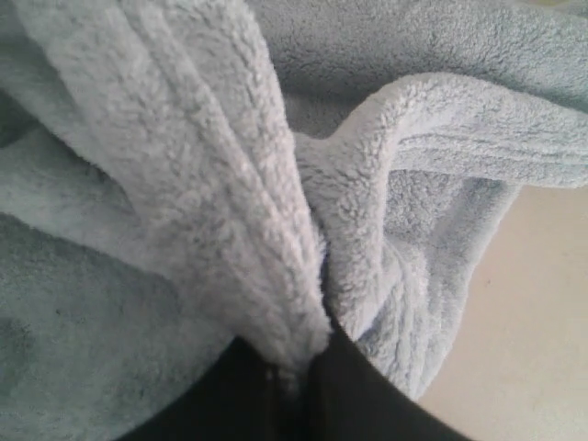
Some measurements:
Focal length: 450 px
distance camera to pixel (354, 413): 65 mm
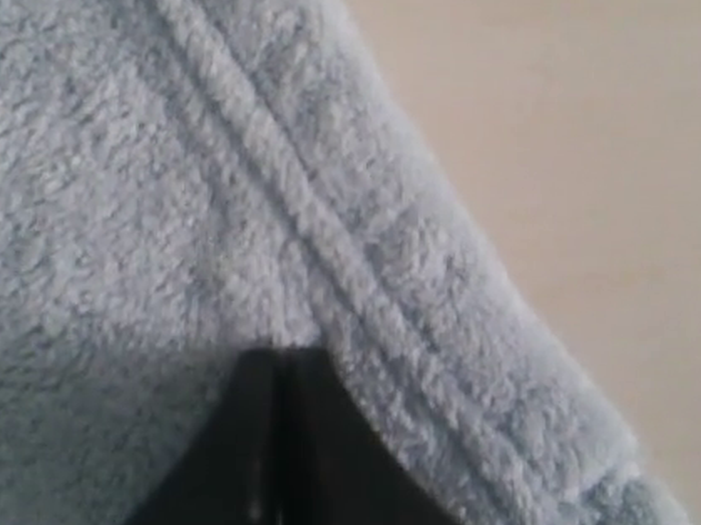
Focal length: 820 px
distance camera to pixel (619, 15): 123 mm
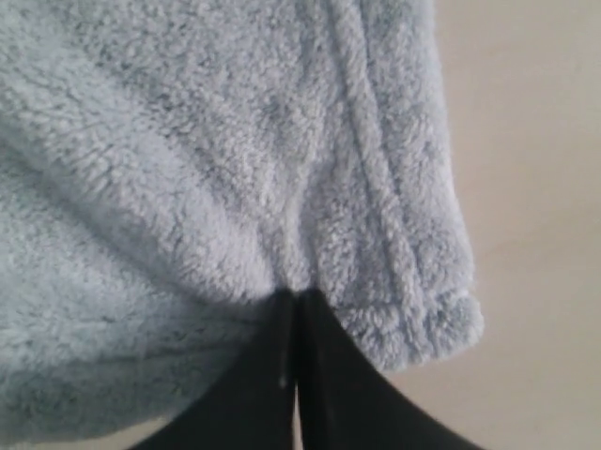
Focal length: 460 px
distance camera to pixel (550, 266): 134 mm
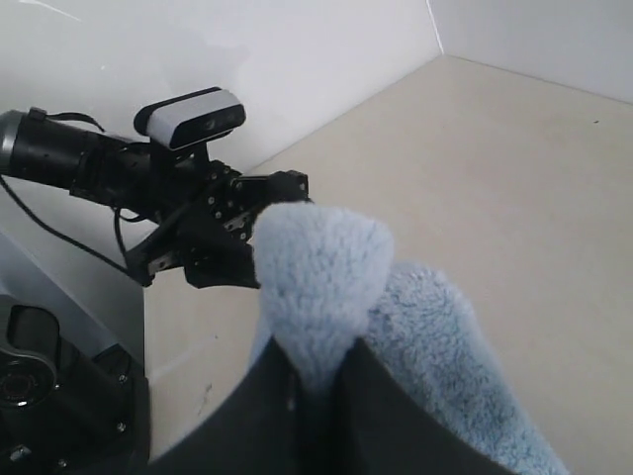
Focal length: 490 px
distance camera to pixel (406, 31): 934 mm
